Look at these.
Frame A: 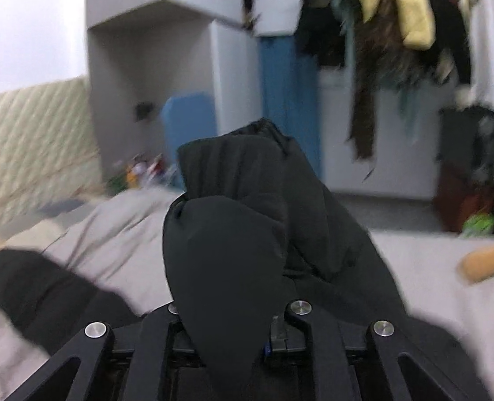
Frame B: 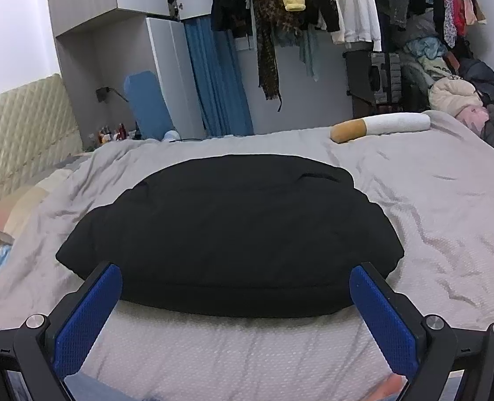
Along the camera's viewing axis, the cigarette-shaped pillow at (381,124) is 90.1 cm out.
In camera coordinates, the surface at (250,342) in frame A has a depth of 7.0 cm.
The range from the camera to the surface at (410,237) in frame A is 63.6 cm.
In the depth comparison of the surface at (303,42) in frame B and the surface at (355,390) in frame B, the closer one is the surface at (355,390) in frame B.
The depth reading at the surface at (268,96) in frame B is 162.6 cm.
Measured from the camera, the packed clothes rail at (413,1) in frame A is 60.9 cm away.
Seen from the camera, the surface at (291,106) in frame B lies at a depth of 245.4 cm.
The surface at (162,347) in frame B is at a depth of 36.6 cm.
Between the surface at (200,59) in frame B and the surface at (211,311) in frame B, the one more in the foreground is the surface at (211,311) in frame B.
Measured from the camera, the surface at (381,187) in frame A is 203.4 cm away.
